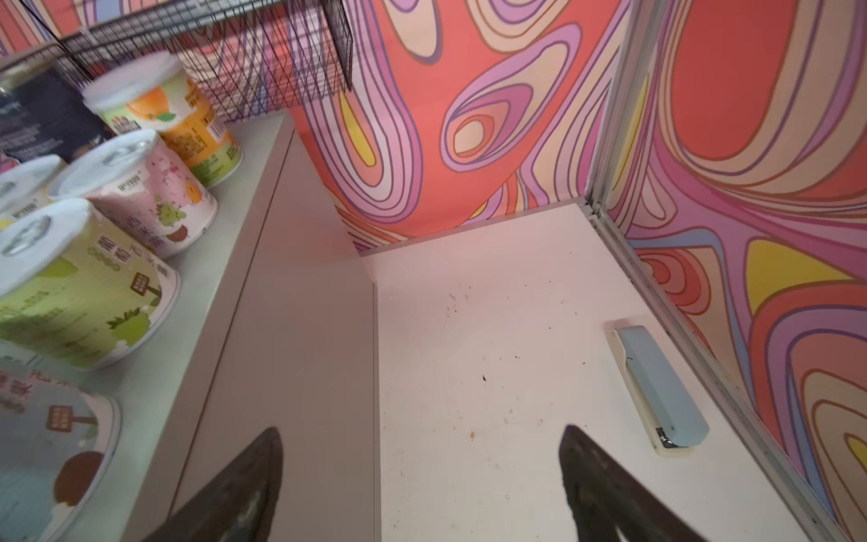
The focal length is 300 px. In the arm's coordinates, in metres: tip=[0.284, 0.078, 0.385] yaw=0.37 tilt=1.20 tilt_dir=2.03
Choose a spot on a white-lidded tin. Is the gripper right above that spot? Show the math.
White-lidded tin: at (88, 292)
Where the gripper would land: (483, 525)
Gap right in the image: about -0.171 m
Gap up in the image: about 0.075 m
Image right, in the arm's axes = (cos(yaw), sin(yaw)) = (cos(0.37), sin(0.37)) = (0.932, 0.362)
Image up, in the arm's axes = (-sin(yaw), cos(yaw)) = (-0.362, 0.932)
Move = gap right * image right + gap up * image up = -0.171 * (0.932, 0.362) + 0.075 * (-0.362, 0.932) = (-0.187, 0.008) m
New position = tip + move = (0.284, 0.078) + (-0.187, 0.008) = (0.097, 0.086) m
Length of the move = sqrt((-0.187)^2 + 0.008^2) = 0.187 m
Lined up (within 0.02 m)? 0.187 >= 0.02, so no
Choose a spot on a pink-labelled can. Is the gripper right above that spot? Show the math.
Pink-labelled can: at (131, 175)
Where the gripper would land: (483, 525)
Gap right in the image: about -0.181 m
Gap up in the image: about 0.153 m
Image right, in the arm's axes = (cos(yaw), sin(yaw)) = (cos(0.37), sin(0.37)) = (0.932, 0.362)
Image up, in the arm's axes = (-sin(yaw), cos(yaw)) = (-0.362, 0.932)
Move = gap right * image right + gap up * image up = -0.181 * (0.932, 0.362) + 0.153 * (-0.362, 0.932) = (-0.224, 0.077) m
New position = tip + move = (0.284, 0.078) + (-0.224, 0.077) = (0.060, 0.155) m
Length of the move = sqrt((-0.224)^2 + 0.077^2) = 0.237 m
Lined up (within 0.02 m)? 0.237 >= 0.02, so no
